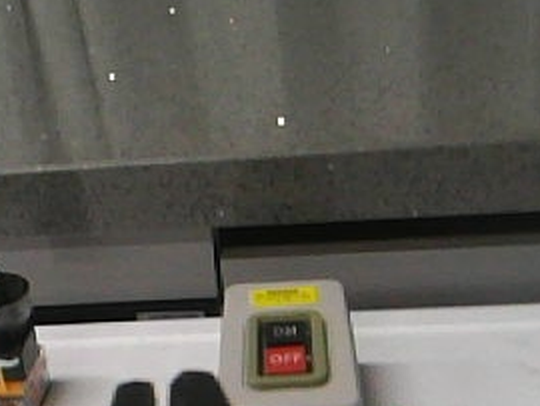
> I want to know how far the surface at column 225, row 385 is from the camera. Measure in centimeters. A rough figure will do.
40
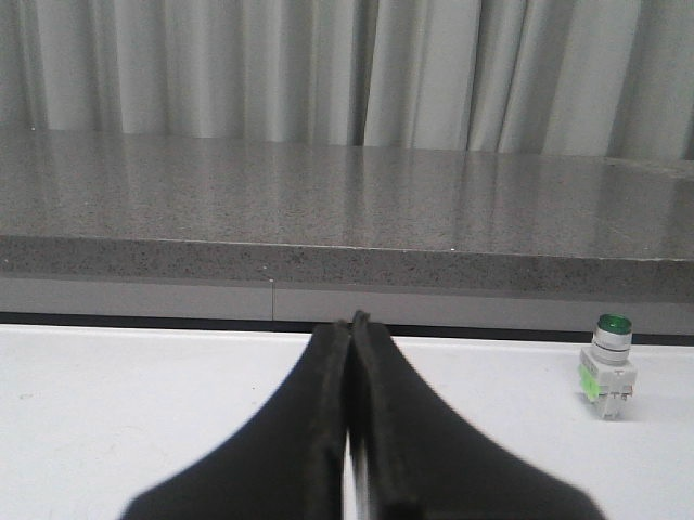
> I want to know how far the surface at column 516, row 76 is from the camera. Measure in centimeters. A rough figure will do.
106
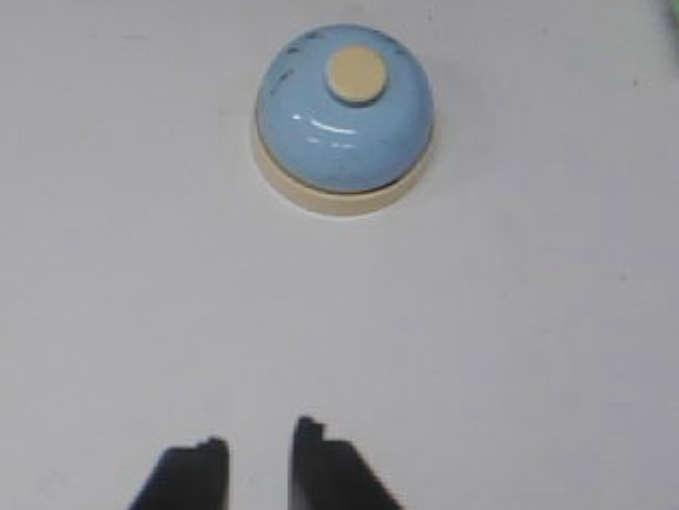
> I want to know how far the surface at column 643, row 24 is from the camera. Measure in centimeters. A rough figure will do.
41
